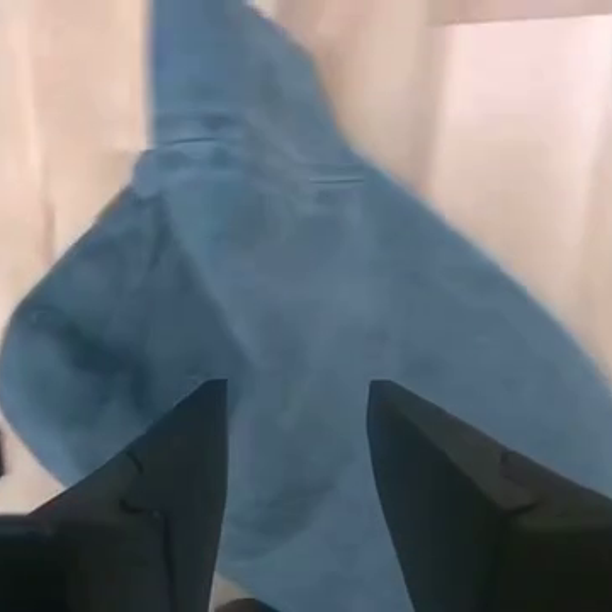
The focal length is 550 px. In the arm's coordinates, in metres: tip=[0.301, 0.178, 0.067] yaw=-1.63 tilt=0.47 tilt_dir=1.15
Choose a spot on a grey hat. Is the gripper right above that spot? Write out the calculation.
Grey hat: pixel (306, 289)
Where the gripper would land: (390, 321)
Error right in the image ≈ -0.028 m
Error up in the image ≈ 0.009 m
Image right, in the arm's axes = (cos(yaw), sin(yaw)) = (cos(-1.63), sin(-1.63)) = (-0.059, -0.998)
Image up, in the arm's axes = (-sin(yaw), cos(yaw)) = (0.998, -0.059)
Move = error right × image right + error up × image up = -0.028 × (-0.059, -0.998) + 0.009 × (0.998, -0.059) = (0.011, 0.027) m
Target = tip + move = (0.301, 0.178) + (0.011, 0.027) = (0.312, 0.205) m
Distance to move = √(0.011² + 0.027²) = 0.029 m
Lined up (within 0.02 m)? 0.029 ≥ 0.02, so no
